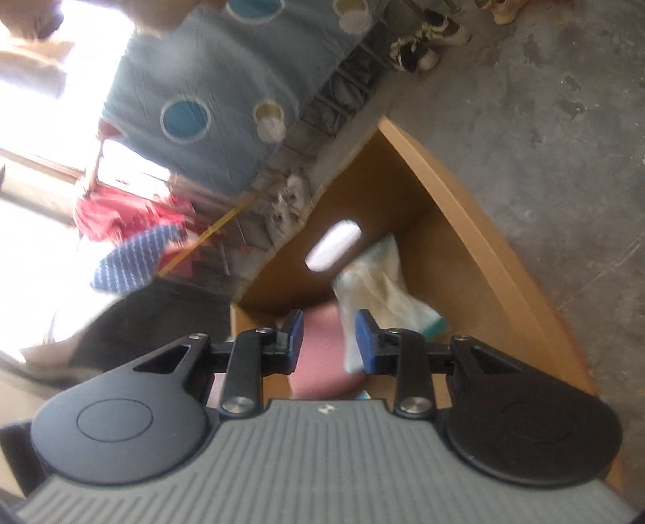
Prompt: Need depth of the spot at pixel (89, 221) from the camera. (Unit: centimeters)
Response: Estimated at 123.1 cm.

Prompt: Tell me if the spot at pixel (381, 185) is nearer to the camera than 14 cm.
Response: No.

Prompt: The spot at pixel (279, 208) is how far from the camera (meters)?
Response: Its depth is about 1.391 m.

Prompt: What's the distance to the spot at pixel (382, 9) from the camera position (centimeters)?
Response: Its depth is about 84.4 cm.

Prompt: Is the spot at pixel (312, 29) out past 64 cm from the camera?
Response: Yes.

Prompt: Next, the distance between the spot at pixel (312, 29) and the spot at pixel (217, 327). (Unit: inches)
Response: About 45.2 in, straight-line.

